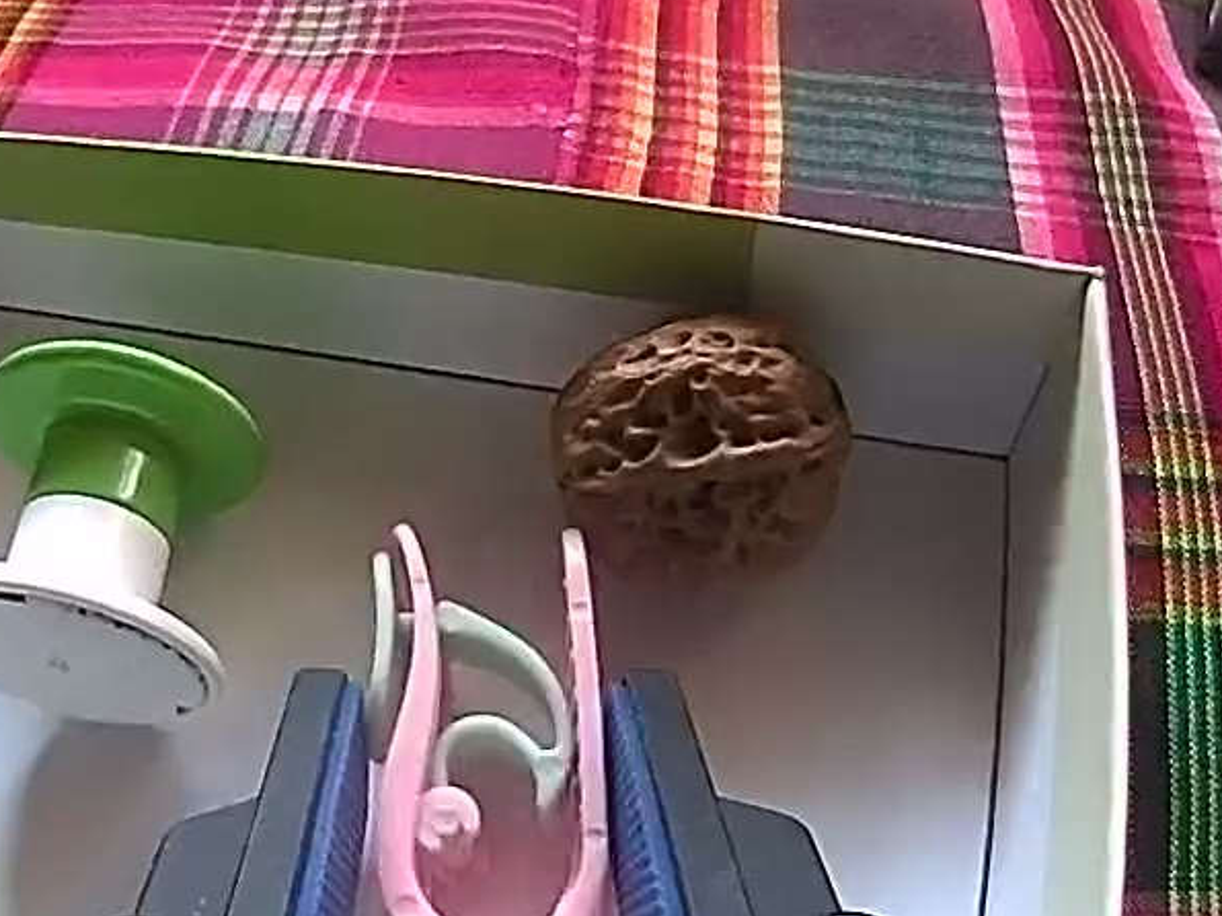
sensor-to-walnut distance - 12.5 cm
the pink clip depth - 11.5 cm
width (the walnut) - 3.1 cm
